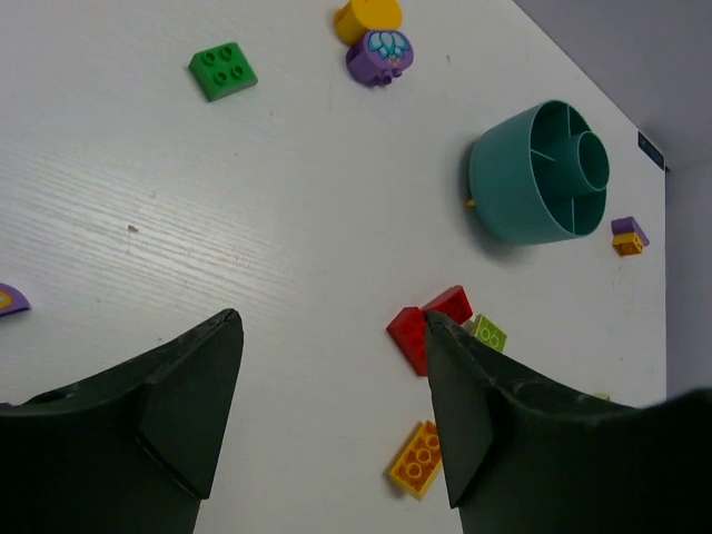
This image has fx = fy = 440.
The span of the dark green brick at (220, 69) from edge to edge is 0.042 m.
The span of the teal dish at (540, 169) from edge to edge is 0.145 m.
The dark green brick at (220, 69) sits 0.336 m from the camera.
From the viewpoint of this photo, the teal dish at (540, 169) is 0.455 m away.
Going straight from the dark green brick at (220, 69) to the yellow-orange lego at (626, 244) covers 0.646 m.
